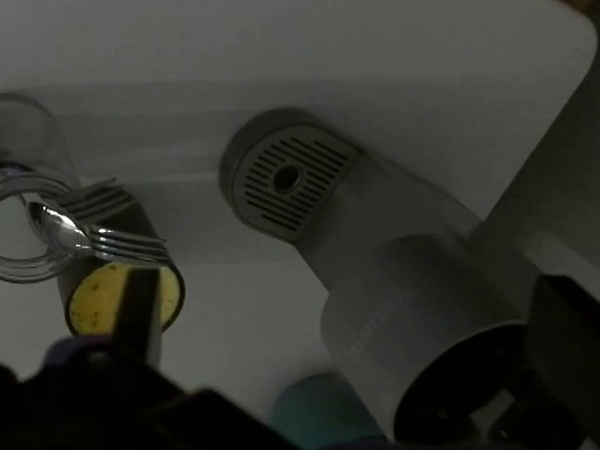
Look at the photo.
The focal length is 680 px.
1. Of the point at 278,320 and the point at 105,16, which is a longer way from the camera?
That's the point at 278,320.
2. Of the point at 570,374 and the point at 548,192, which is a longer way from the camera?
That's the point at 548,192.
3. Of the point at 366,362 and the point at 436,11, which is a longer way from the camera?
That's the point at 436,11.
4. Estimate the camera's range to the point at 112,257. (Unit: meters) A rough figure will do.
That's 0.41 m.
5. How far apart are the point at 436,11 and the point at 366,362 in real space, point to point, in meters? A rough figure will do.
0.34 m or so.
